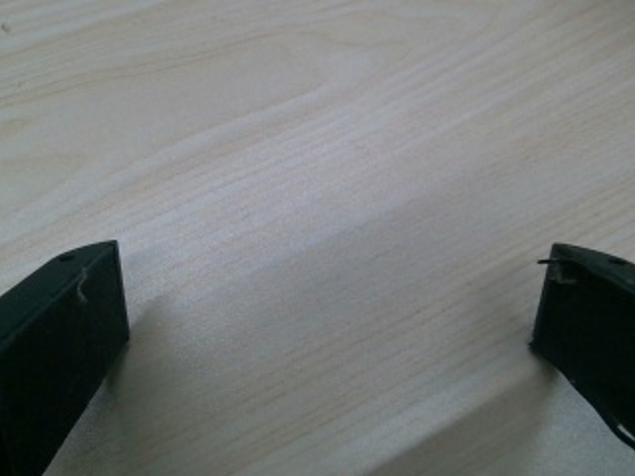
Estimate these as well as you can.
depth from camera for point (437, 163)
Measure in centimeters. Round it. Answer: 13 cm, roughly.
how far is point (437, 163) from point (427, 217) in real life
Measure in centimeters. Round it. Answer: 2 cm or so.
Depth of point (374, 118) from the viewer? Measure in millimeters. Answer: I'd estimate 132 mm.
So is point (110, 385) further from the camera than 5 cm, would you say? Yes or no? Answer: yes
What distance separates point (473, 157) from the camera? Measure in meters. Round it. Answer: Its depth is about 0.13 m.
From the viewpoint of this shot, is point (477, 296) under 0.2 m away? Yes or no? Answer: yes
